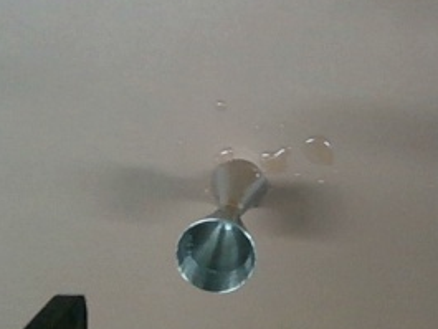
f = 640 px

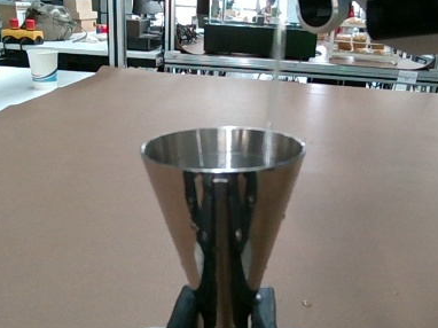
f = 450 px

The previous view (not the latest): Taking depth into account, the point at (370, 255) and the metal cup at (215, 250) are 6.0 inches apart.
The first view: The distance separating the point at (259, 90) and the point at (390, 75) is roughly 3.8 inches.
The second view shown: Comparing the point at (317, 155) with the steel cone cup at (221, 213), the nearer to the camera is the steel cone cup at (221, 213).
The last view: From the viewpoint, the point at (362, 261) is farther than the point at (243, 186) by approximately 10.5 inches.
